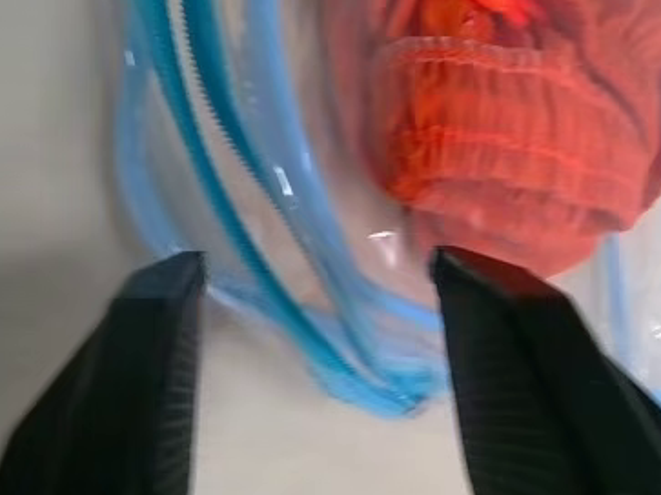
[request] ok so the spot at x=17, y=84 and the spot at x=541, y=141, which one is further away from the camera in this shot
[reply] The spot at x=541, y=141.
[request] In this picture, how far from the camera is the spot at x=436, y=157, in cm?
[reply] 13.2 centimeters.
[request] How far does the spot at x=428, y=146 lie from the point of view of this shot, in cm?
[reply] 13.2 centimeters.
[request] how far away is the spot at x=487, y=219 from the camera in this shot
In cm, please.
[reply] 14.4 centimeters.
